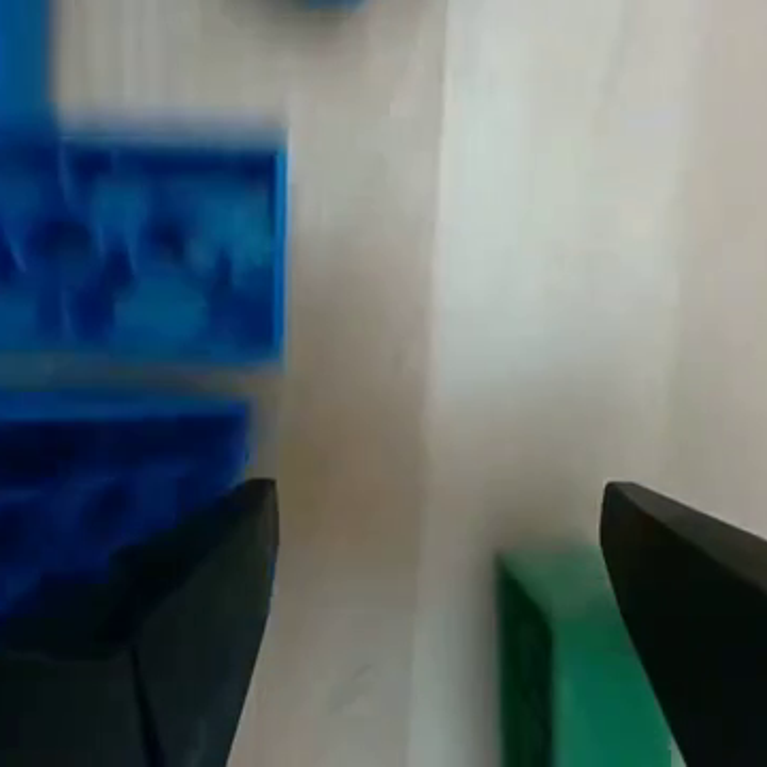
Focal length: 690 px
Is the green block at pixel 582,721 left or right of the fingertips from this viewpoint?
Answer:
right
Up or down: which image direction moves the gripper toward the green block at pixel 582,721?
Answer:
down
